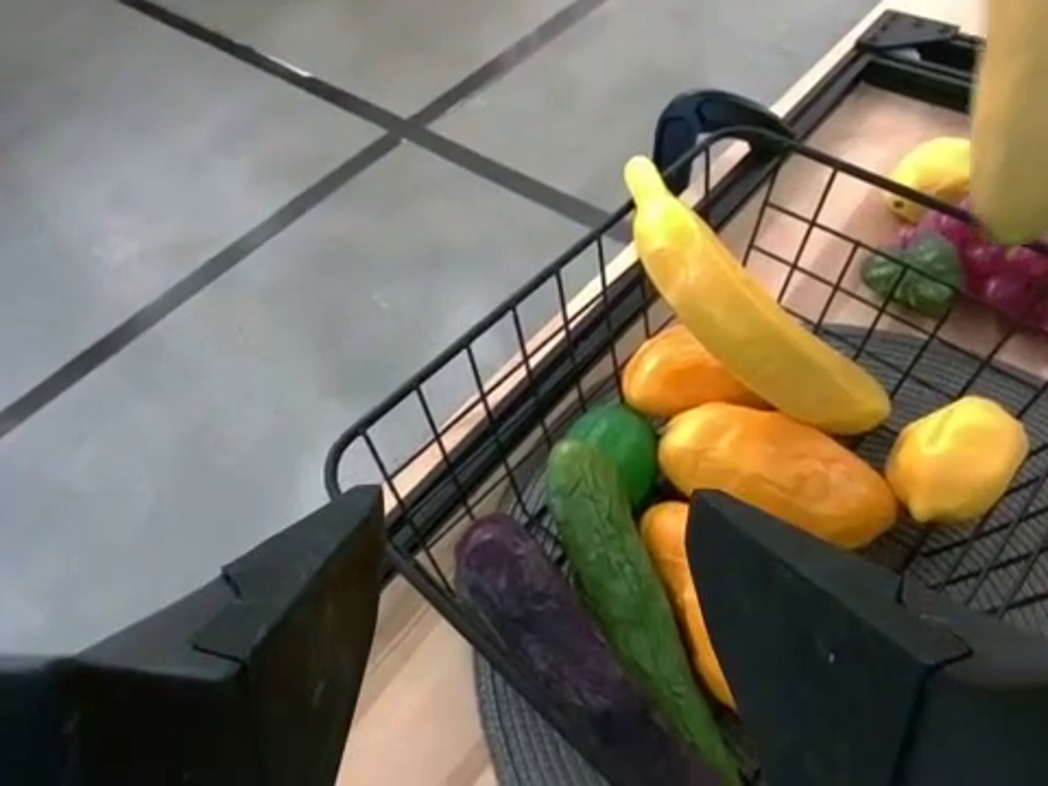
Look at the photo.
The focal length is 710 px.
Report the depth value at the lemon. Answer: 30.7 centimeters.
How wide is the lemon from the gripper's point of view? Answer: 6.2 centimeters.
